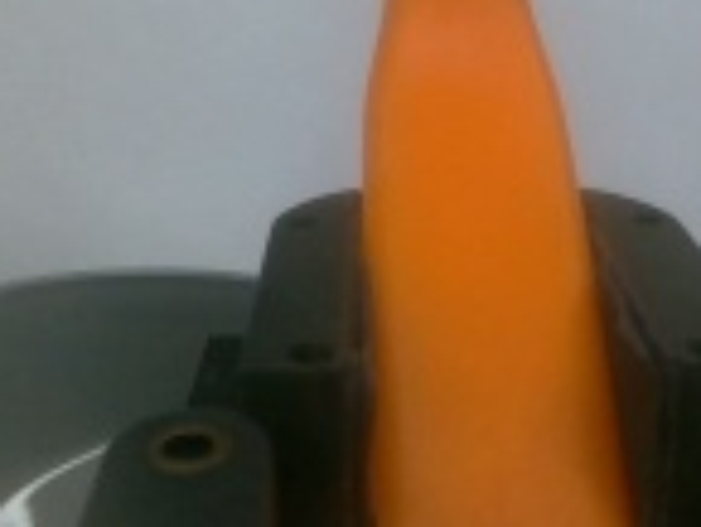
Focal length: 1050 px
Q1. Depth comparison between point x=379, y=398 and point x=195, y=505: which is farther?
(A) point x=195, y=505
(B) point x=379, y=398
A1. B

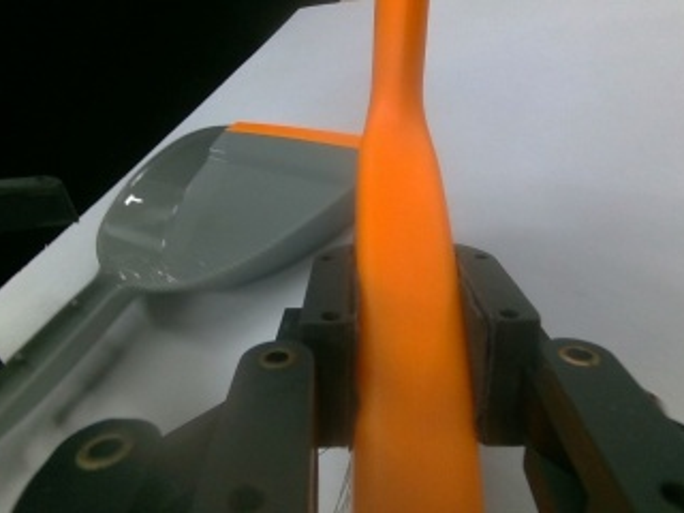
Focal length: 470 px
Q2. Depth comparison between point x=16, y=394 and point x=323, y=103: which is farther?
(A) point x=323, y=103
(B) point x=16, y=394
A2. A

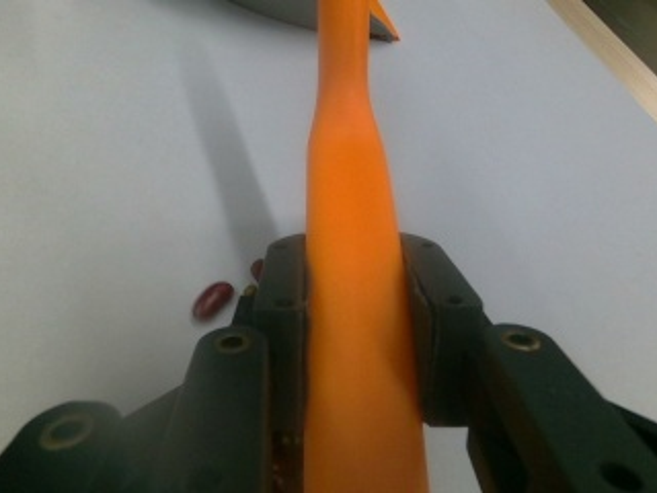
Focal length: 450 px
Q3. Depth comparison between point x=319, y=422 and point x=483, y=237: which is farther?
(A) point x=483, y=237
(B) point x=319, y=422
A3. A

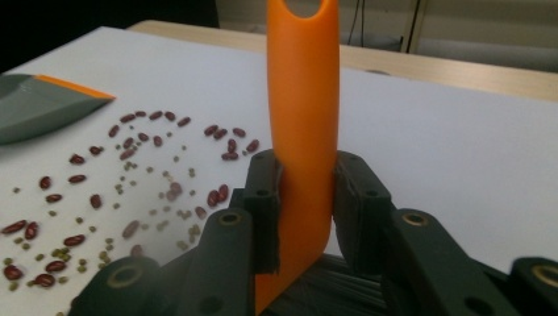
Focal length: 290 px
Q4. Depth comparison between point x=90, y=79 and point x=444, y=23: which is farther?
(A) point x=90, y=79
(B) point x=444, y=23
A4. B

